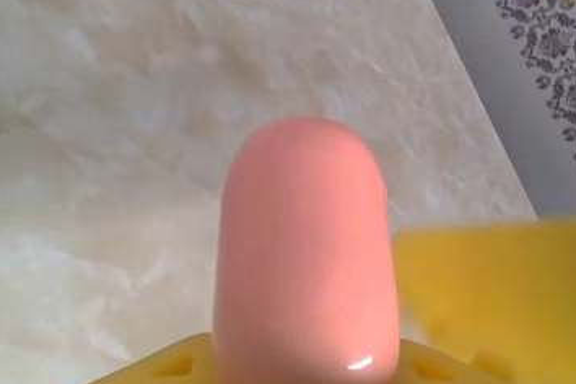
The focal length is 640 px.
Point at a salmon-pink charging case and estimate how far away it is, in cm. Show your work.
Pixel: (306, 308)
Opposite edges: (213, 322), (397, 322)
Apparent span = 397 - 213 = 184 px
Real span ≈ 2.0 cm
Depth = focal length * real span / apparent span = 640 * 2.0 / 184 = 7.0 cm
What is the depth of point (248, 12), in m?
0.389
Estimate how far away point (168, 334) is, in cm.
24.8
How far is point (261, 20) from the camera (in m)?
0.397
